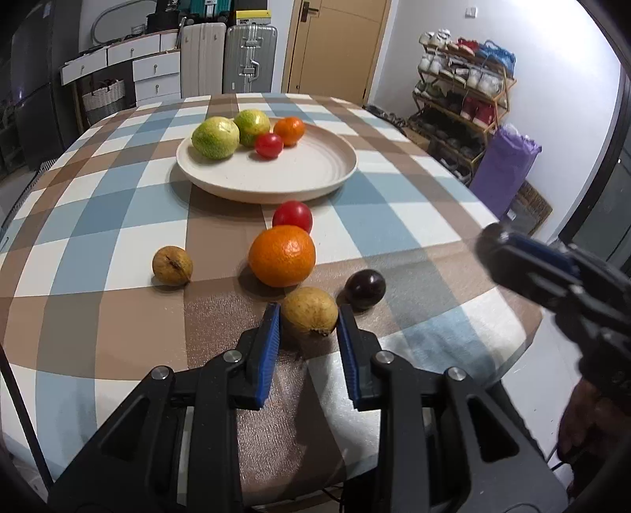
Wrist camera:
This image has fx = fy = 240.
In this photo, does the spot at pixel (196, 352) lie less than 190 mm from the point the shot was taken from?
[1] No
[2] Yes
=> 2
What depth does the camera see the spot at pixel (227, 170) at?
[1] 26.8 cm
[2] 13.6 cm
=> 1
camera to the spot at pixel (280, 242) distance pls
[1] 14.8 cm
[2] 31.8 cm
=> 1
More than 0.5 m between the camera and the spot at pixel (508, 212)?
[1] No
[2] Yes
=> 2
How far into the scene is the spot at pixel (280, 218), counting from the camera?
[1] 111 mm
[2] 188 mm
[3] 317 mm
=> 2
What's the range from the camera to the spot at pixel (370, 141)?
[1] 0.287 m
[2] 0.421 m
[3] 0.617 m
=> 2
